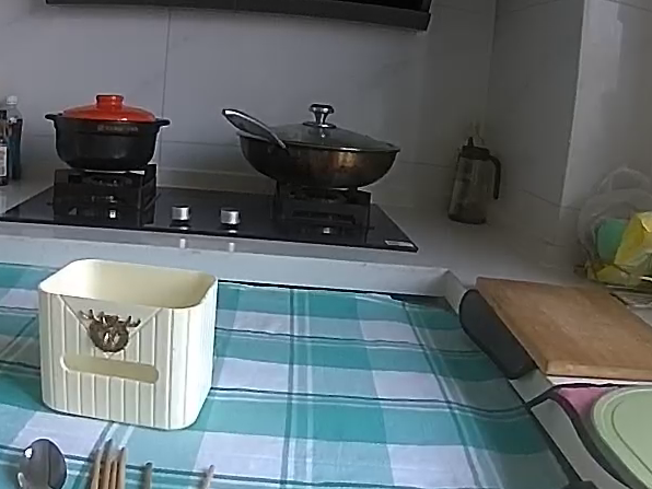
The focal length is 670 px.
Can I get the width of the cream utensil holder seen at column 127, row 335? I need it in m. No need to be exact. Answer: 0.17 m, roughly.
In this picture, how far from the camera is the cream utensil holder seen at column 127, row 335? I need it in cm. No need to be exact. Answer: 60 cm from the camera.
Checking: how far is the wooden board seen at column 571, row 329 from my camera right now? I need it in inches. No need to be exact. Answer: That's 30 in.
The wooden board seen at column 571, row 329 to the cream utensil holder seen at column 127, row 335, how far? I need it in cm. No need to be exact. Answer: I get 52 cm.
